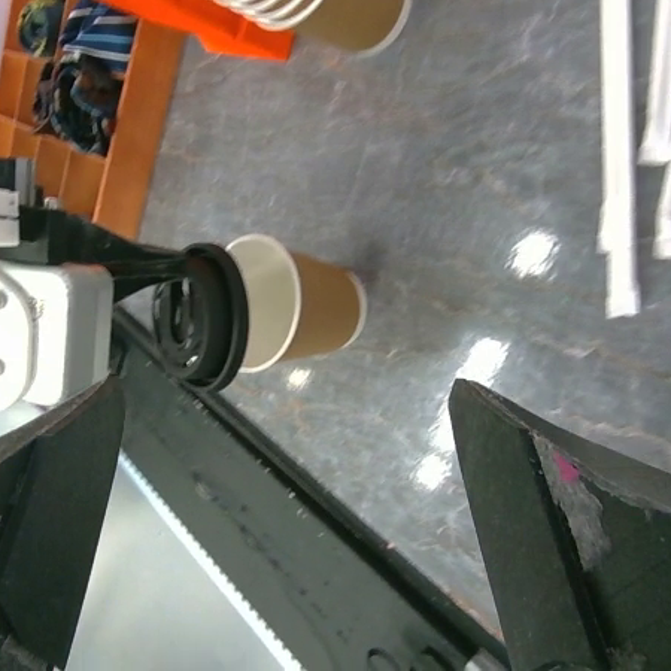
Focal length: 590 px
State the distance between the gripper fingertips and the cup seen at [304, 301].
Options: 78.7cm | 50.4cm | 20.7cm | 32.3cm
20.7cm
